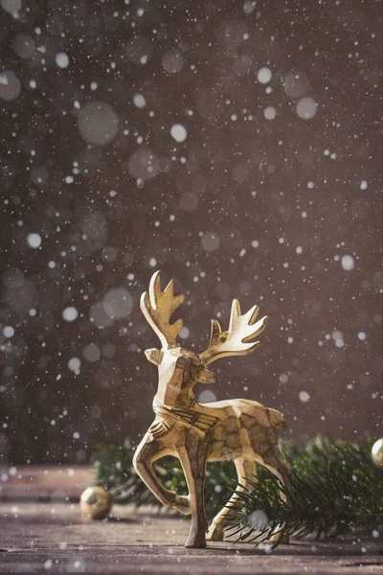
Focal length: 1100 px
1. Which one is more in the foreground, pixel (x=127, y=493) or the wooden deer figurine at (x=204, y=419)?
the wooden deer figurine at (x=204, y=419)
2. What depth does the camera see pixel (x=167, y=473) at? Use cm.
85.0 cm
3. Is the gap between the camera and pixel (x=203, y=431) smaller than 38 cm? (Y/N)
N
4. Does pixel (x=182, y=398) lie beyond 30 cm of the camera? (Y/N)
Y
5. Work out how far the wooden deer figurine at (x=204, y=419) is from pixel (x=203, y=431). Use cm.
0.9 cm
